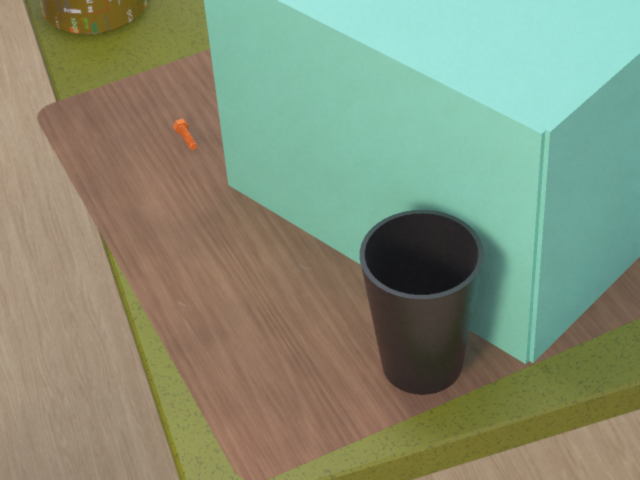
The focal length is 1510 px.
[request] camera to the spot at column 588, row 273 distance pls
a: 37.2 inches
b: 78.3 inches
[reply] a
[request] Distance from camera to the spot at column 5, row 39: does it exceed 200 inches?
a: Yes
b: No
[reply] b
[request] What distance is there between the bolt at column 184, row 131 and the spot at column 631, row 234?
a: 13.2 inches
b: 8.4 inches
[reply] a
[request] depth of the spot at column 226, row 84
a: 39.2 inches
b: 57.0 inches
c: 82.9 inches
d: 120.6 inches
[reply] a
